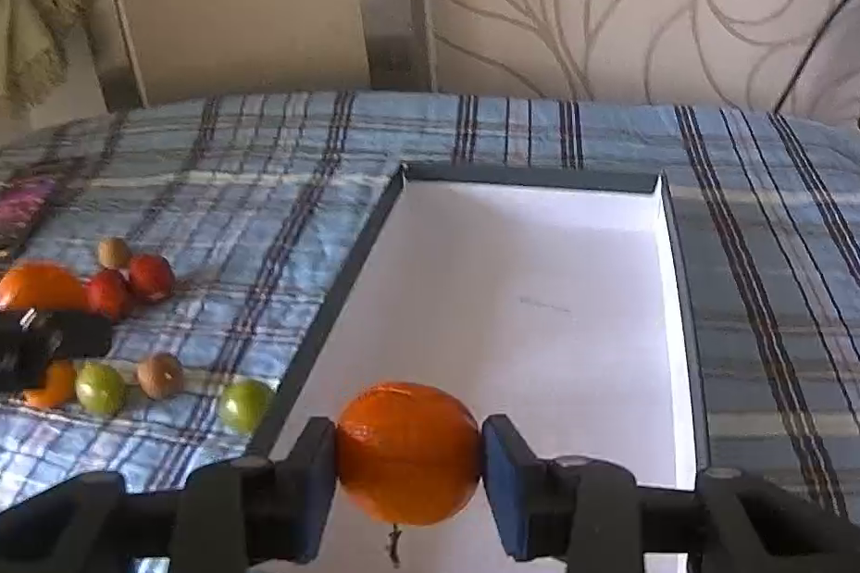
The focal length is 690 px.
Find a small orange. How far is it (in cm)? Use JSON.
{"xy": [405, 441], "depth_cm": 12.6}
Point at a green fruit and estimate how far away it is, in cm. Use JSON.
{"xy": [97, 387], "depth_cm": 32.9}
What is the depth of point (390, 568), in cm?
24.7
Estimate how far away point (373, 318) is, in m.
0.369
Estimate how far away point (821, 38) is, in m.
0.593
